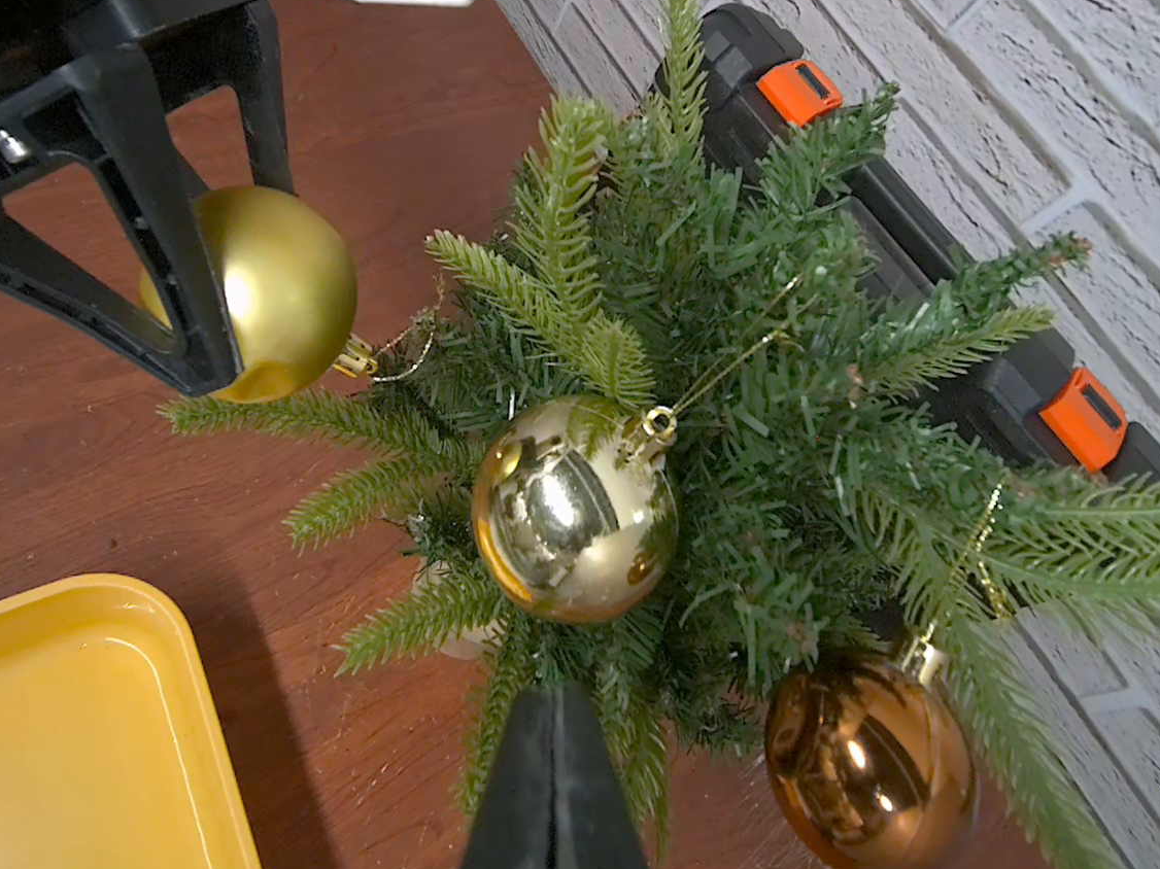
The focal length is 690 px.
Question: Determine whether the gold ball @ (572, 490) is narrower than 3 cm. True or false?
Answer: False.

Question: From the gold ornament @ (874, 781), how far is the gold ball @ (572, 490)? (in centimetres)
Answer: Roughly 9.4 cm.

